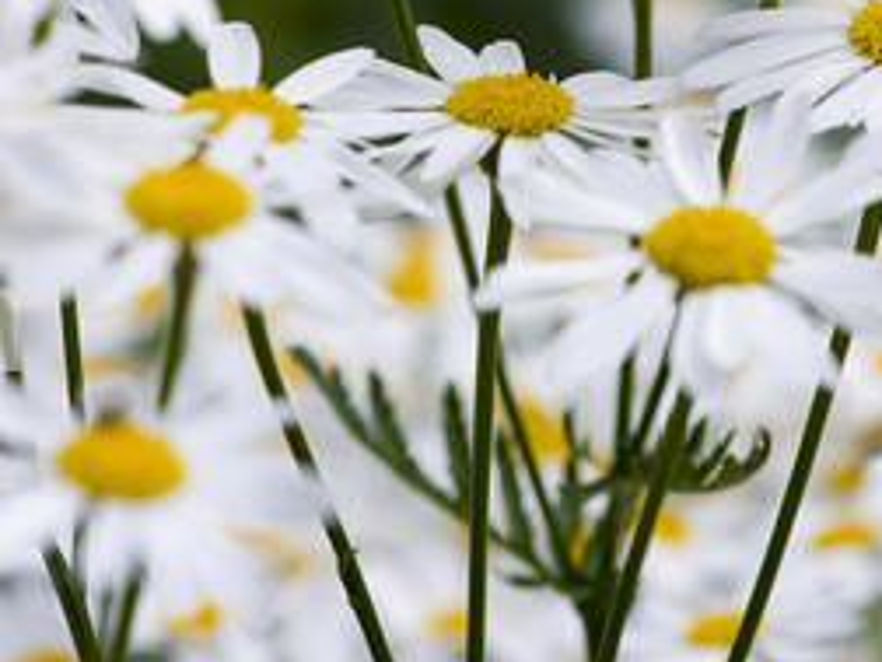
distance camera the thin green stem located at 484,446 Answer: Roughly 0.334 meters.
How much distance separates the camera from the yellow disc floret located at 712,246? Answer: The yellow disc floret located at 712,246 sits about 0.314 meters away.
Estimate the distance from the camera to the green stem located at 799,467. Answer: Looks like 0.340 meters.
